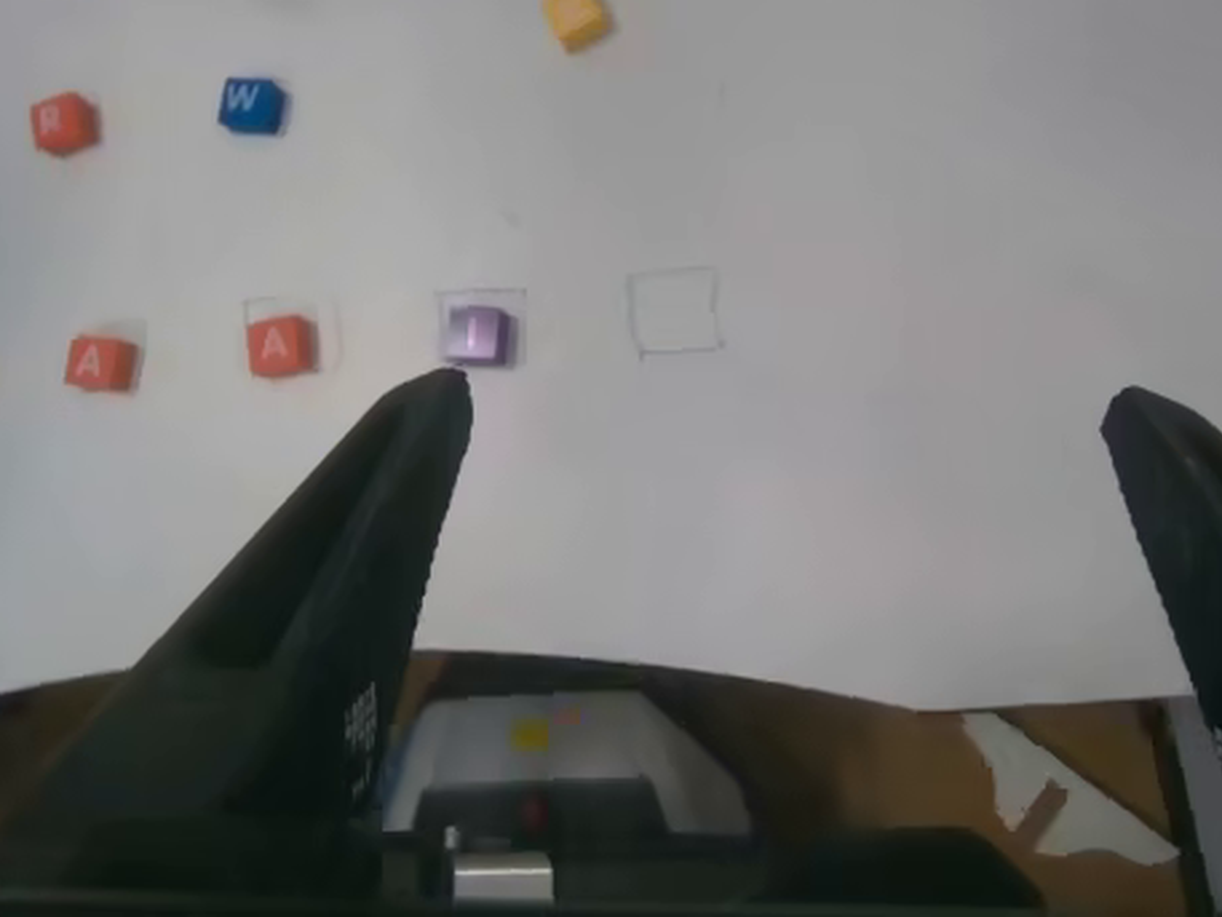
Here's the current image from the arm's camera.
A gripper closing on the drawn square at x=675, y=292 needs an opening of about 49 millimetres.
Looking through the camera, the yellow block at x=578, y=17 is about 499 millimetres away.
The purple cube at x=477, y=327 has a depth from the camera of 487 millimetres.
